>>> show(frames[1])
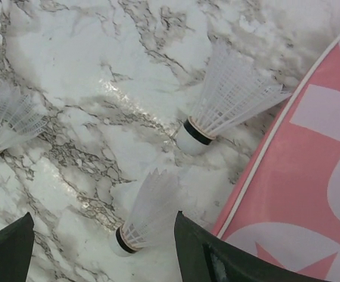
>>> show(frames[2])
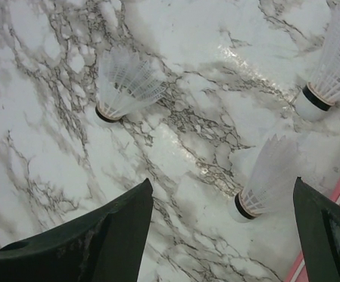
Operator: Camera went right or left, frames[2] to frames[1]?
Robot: right
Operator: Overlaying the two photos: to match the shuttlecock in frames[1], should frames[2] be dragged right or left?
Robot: left
